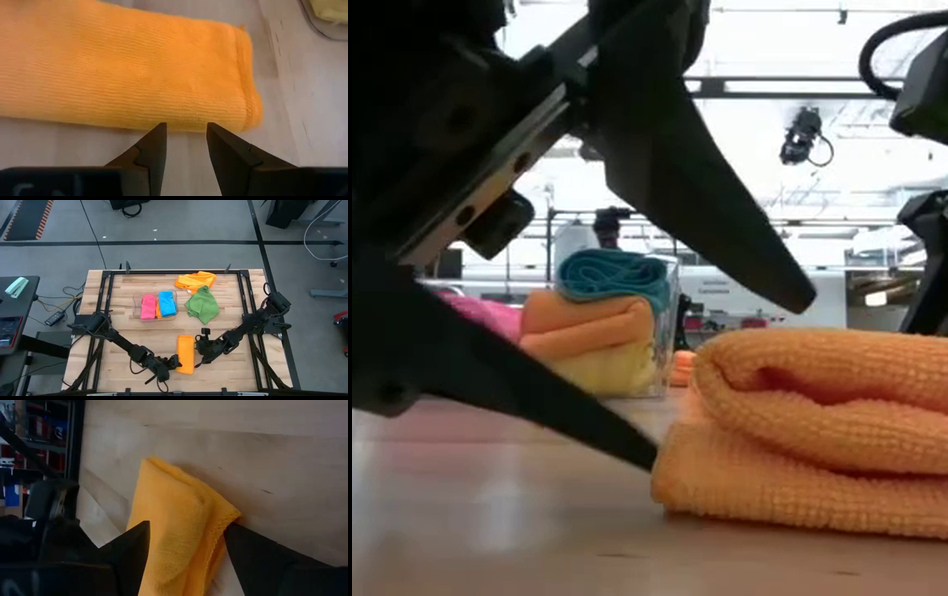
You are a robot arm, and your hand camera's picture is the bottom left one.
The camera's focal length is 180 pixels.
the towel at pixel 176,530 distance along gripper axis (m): 0.007
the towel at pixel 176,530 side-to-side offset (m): left by 0.009
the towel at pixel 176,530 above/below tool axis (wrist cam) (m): down by 0.005
